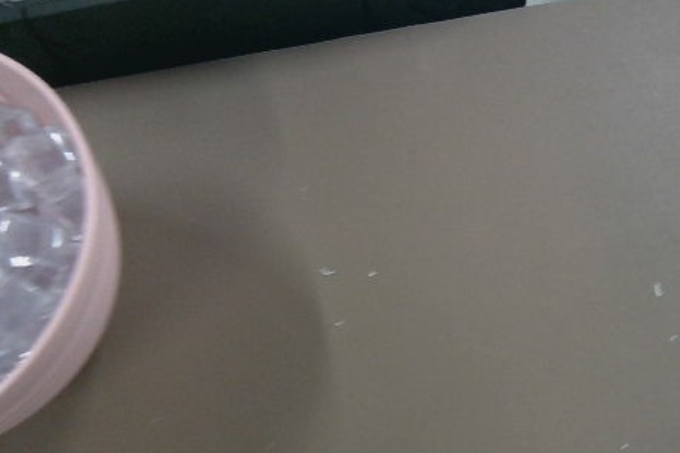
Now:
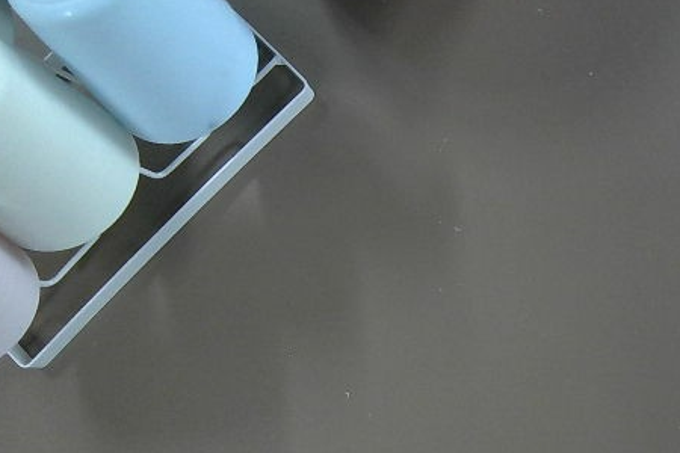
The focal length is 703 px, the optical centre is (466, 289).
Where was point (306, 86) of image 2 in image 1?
out of view
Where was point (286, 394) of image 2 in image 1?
out of view
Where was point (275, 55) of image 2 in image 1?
out of view
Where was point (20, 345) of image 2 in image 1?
out of view
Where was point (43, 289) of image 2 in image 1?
out of view
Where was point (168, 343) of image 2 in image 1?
out of view
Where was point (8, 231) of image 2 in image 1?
out of view
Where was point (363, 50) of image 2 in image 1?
out of view
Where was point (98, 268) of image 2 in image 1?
out of view
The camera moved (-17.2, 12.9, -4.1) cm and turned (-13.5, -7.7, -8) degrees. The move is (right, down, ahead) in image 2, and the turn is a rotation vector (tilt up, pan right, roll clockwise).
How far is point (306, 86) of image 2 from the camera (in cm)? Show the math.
In image 1: out of view, so can't triangulate
Estimated depth: about 40.2 cm
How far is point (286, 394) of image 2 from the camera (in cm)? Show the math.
In image 1: out of view, so can't triangulate
Estimated depth: about 38.9 cm
